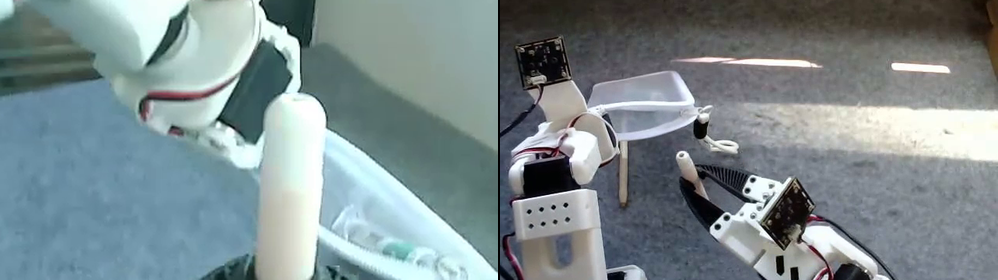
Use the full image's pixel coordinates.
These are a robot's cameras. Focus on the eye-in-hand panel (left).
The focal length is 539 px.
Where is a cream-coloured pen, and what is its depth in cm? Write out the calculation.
Pixel: (287, 207)
Edges: (255, 273), (312, 278)
Size in the image = sqrt((312 - 255)^2 + (278 - 273)^2) = 57 px
Actual size ≈ 1.2 cm
Distance = focal length * actual size / size in the image = 539 * 1.2 / 57 = 11.3 cm
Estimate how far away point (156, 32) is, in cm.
15.8
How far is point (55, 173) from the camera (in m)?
0.466
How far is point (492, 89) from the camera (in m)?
0.558
